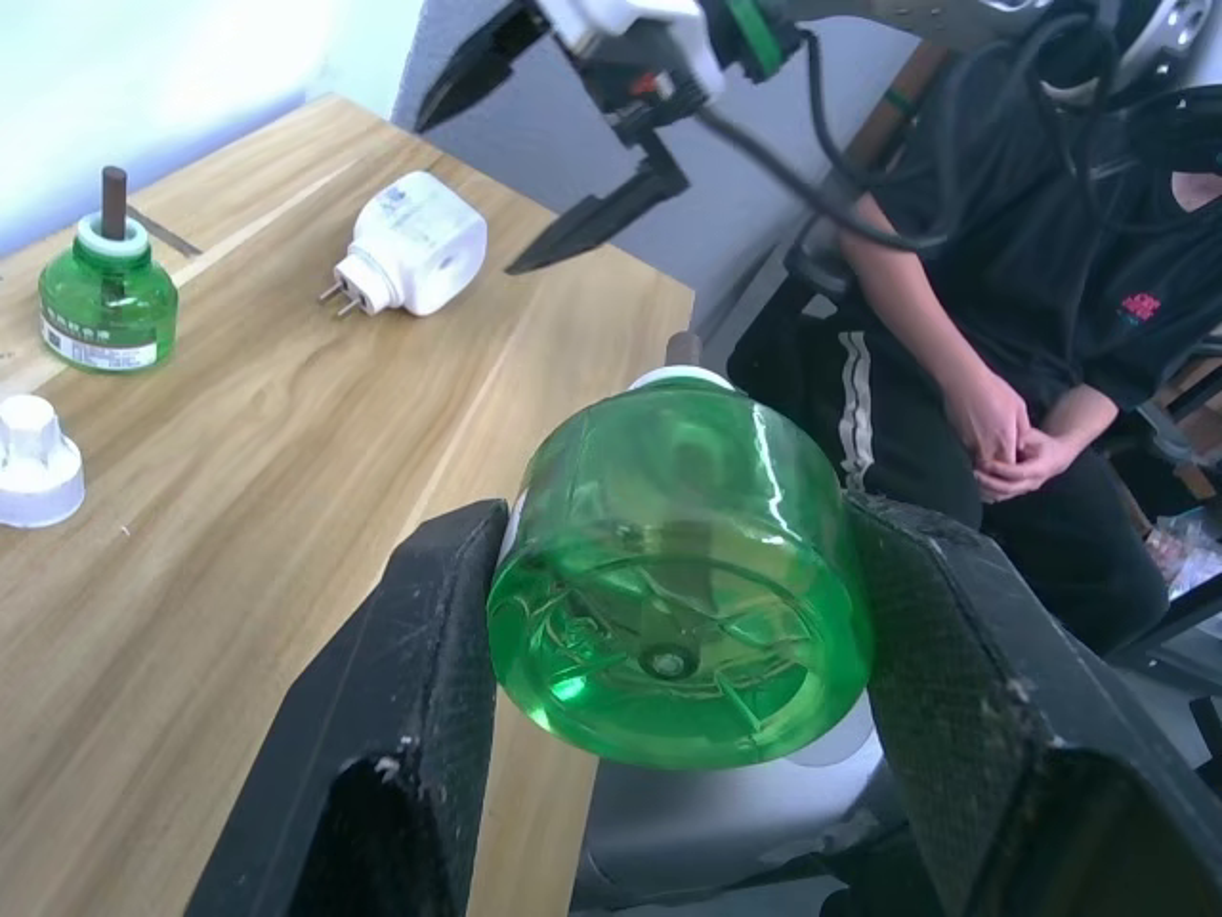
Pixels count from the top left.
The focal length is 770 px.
**is the white rounded plug-in heater at [417, 243] thinner than 90 millimeters across
Write 1 for yes and 0 for no.**
1

**Depth estimate for the translucent green plastic bottle at [673, 583], please. [millimetres] A rough figure will do. Tell me briefly.**
The translucent green plastic bottle at [673, 583] sits about 81 millimeters away.

**Not the pixel distance, the real one: how far is the wooden table at [251, 497] from the white rounded plug-in heater at [417, 243]? [millimetres] A rough figure will do. Tell me briefly.**
The distance is about 159 millimeters.

